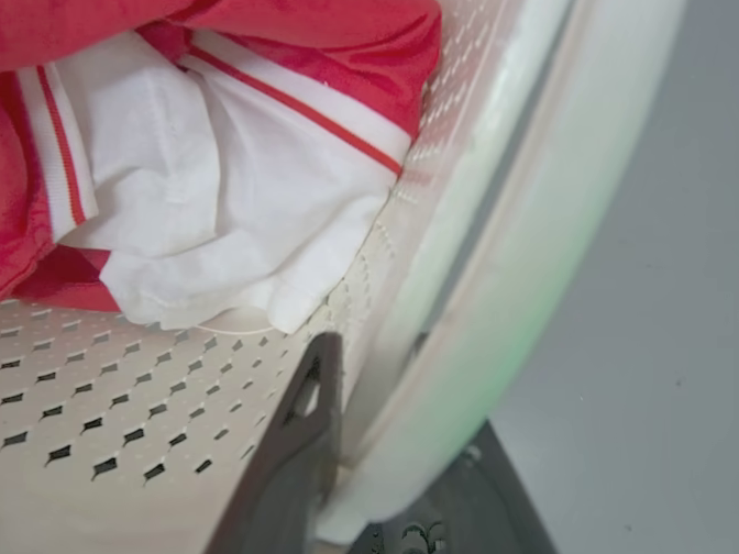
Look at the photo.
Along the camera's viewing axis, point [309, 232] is 20.4 cm out.
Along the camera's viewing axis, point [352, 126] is 19.5 cm out.
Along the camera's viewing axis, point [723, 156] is 42.7 cm out.
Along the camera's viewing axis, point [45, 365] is 17.7 cm out.
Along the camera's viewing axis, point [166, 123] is 18.2 cm out.
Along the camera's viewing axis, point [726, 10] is 42.4 cm out.
